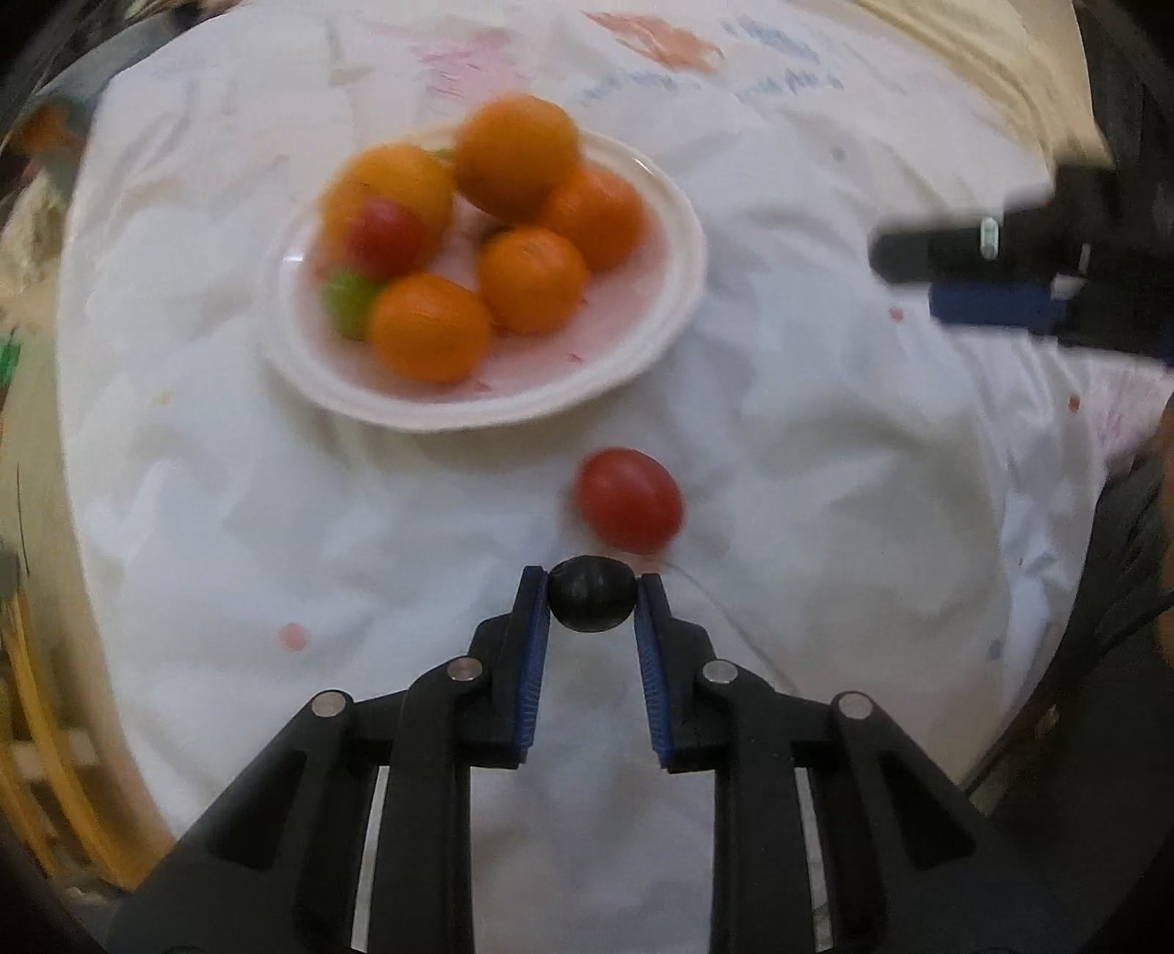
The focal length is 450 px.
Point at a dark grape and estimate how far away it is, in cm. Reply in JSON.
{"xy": [591, 604], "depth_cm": 10.8}
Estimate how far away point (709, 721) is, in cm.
6.7
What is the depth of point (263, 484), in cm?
14.5
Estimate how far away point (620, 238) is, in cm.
17.4
